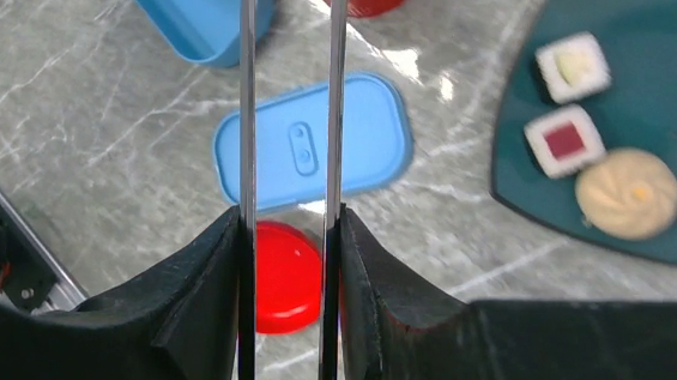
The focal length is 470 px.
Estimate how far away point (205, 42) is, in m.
0.464
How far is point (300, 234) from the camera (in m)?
0.399
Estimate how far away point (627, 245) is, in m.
0.324
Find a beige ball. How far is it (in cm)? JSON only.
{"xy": [627, 193], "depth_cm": 30.0}
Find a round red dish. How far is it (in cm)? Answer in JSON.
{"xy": [289, 273], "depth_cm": 42.2}
